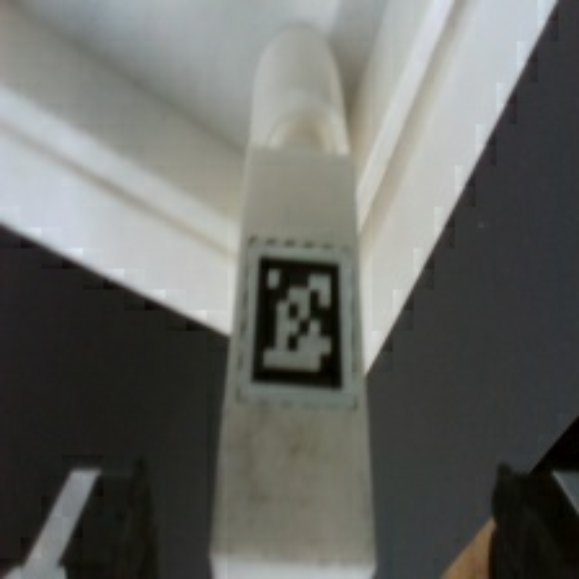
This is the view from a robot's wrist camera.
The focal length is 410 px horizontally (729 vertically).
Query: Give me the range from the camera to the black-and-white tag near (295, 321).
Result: Roughly 95 mm.
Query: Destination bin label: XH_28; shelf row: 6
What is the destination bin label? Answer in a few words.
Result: Bin XH_28
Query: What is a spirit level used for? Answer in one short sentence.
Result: It checks whether a surface is level or upright.
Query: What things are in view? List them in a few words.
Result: White leg-like piece, patterned tag, white framed part, dark surface, gripper parts
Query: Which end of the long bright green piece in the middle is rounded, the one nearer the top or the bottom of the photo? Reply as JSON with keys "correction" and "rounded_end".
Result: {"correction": "the long piece is white, not bright green", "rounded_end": "top"}
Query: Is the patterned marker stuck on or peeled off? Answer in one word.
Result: Stuck
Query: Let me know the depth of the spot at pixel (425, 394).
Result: Roughly 222 mm.
